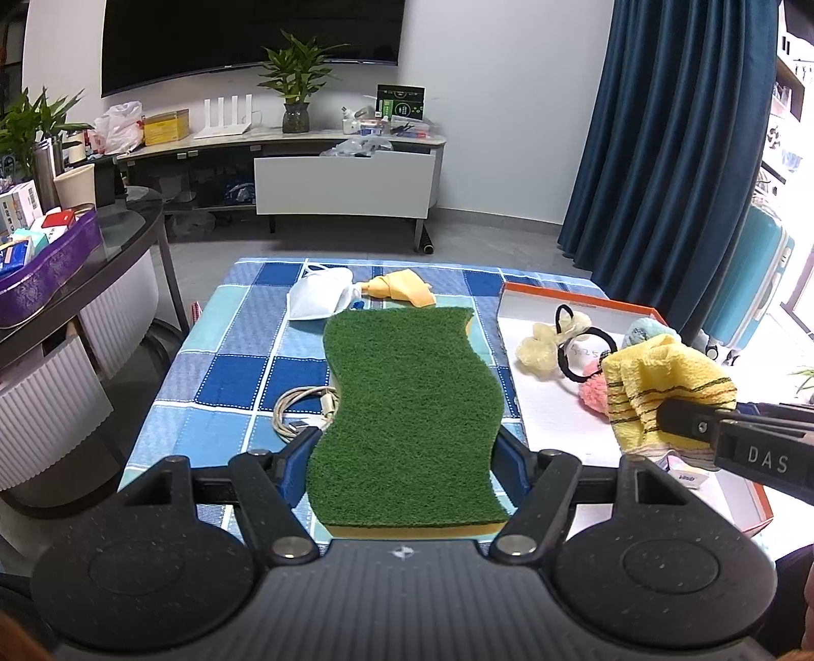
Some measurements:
Before I pick it up, is the green-yellow sponge seen at x=402, y=455 wider than 3 cm?
Yes

How far is the light blue fluffy ball seen at x=642, y=329 from me, looking through this camera (cm)? Just the number.
37.2

which one is more distant the green-yellow sponge seen at x=402, y=455 or the teal suitcase seen at x=733, y=308
teal suitcase

